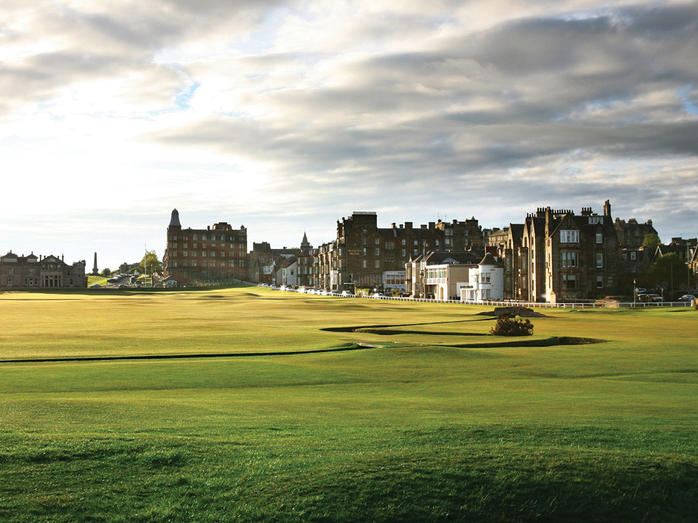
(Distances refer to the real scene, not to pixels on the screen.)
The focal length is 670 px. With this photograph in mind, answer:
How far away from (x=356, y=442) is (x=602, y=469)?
14.6ft

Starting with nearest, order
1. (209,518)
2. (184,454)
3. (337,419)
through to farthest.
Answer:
(209,518) → (184,454) → (337,419)

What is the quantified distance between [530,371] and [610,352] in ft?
30.2

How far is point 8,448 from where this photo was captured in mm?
11443

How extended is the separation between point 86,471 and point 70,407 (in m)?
7.36

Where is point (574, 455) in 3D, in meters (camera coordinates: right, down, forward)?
(4.00, 3.46, 12.13)

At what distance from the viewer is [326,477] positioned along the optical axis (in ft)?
34.9

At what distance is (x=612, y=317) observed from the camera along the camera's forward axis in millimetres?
69692

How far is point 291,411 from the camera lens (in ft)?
57.2

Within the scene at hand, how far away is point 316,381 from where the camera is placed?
25.3m

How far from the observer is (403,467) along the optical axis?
440 inches

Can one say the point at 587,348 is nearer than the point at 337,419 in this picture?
No

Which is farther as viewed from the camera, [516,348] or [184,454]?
[516,348]

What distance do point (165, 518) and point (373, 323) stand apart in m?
50.3

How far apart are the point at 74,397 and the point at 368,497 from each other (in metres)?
13.4

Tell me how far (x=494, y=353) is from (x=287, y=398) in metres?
18.0

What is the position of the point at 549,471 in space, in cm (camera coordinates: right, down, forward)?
(331, 349, 1129)

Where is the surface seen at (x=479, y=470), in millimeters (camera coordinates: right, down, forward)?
(2144, 3446, 11154)

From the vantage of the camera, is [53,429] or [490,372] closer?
[53,429]

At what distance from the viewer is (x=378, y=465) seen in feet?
36.8

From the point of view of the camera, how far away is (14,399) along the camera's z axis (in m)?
19.1

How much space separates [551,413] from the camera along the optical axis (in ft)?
57.5

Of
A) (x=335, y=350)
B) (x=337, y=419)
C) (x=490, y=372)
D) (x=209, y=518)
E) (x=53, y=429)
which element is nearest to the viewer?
(x=209, y=518)
